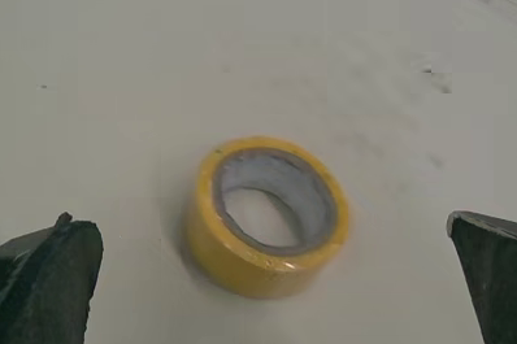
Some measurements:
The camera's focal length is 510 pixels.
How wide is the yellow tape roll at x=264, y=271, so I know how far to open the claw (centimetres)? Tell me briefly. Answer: About 4.2 cm.
